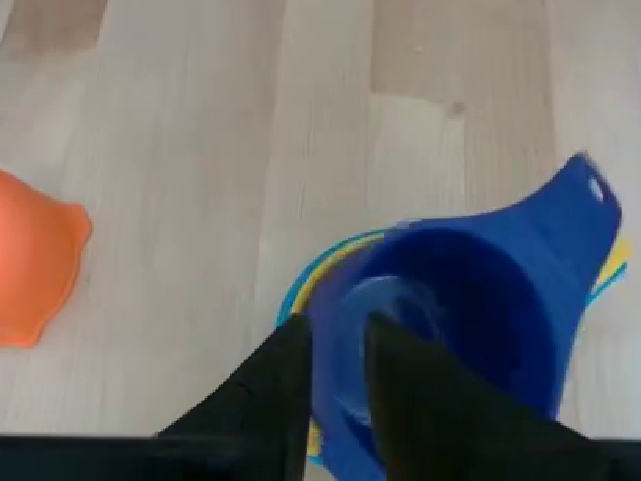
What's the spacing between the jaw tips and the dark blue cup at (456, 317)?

About 89 millimetres

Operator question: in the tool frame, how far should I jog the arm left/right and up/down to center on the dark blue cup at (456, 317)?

Right: 50 millimetres; down: 32 millimetres

